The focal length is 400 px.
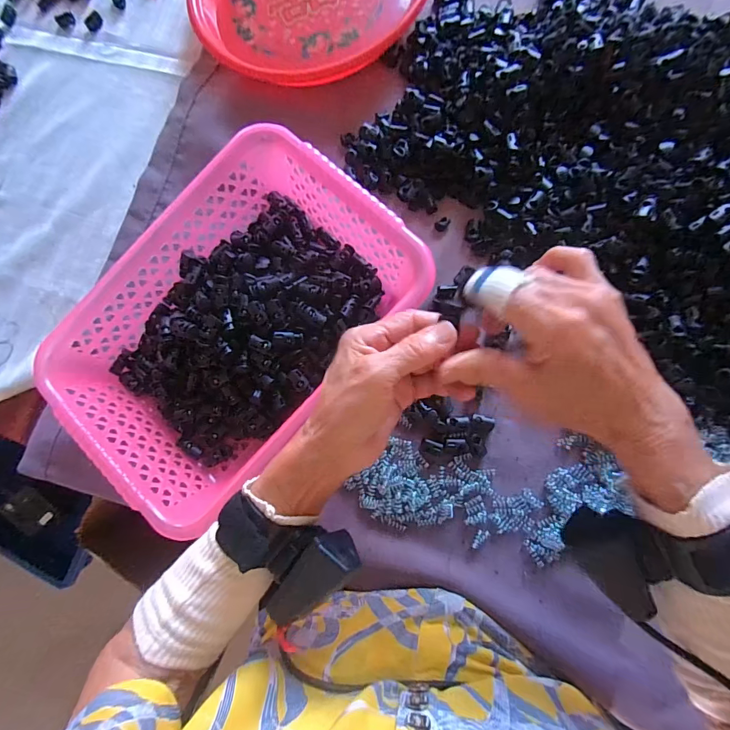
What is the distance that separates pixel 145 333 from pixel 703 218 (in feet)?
1.644

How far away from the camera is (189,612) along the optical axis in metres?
0.249

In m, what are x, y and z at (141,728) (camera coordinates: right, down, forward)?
(-0.121, 0.197, 0.206)

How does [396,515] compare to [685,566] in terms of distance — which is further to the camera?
[396,515]

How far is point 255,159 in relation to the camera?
1.161 ft

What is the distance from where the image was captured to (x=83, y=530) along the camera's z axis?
2.000ft

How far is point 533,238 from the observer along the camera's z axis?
366mm

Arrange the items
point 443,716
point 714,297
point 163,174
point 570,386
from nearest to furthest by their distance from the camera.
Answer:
1. point 570,386
2. point 443,716
3. point 714,297
4. point 163,174

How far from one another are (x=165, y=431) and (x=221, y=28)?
44.2 centimetres

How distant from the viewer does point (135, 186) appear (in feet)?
1.402

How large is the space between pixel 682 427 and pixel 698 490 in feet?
0.109

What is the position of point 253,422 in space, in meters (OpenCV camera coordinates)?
(-0.105, 0.054, 0.364)

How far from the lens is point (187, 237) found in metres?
0.362

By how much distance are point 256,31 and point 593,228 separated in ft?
1.336

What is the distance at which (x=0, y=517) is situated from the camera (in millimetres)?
661

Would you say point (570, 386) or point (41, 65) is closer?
point (570, 386)

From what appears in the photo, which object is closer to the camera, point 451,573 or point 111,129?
point 451,573

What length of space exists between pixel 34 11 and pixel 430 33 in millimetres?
483

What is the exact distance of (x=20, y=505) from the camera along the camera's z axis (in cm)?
66.8

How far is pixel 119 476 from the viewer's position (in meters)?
0.312

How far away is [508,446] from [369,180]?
28.8 cm

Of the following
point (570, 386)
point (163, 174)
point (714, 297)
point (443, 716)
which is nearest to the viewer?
point (570, 386)

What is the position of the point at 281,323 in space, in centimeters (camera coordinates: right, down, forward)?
(-7.5, -3.7, 34.9)
